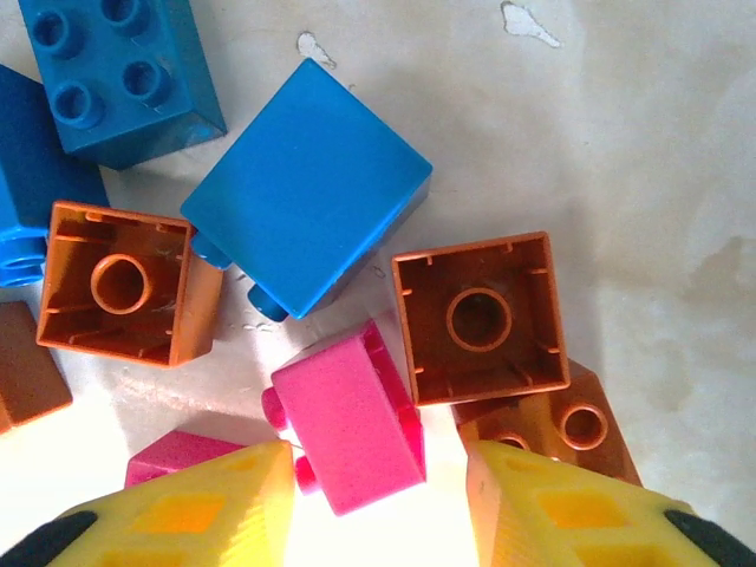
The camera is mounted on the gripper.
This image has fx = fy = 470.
To switch this shot from landscape to portrait, suppose you rotate it a quarter turn to the left, counterclockwise. Would the blue brick near <40, 176> then sit below or above the magenta brick near <345, 402>? Answer: Below.
Looking from the camera, where would a wedge on the blue lego near <319, 180> stop it from drifting sideways into the blue brick near <40, 176>, right or left? Answer: Left.
